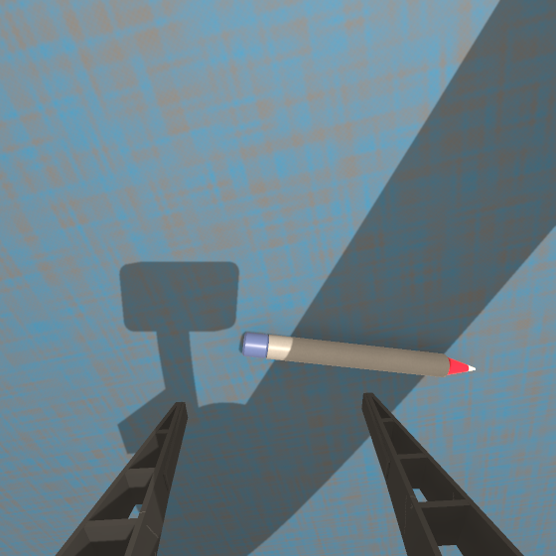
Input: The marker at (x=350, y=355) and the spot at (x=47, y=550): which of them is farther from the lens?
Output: spot at (x=47, y=550)
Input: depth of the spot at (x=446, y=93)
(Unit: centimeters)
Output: 12.5
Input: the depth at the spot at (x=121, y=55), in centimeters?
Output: 11.8
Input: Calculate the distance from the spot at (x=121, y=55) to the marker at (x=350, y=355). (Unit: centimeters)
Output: 15.1
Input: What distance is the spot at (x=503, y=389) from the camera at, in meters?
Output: 0.193
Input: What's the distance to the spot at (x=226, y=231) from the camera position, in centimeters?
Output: 14.8
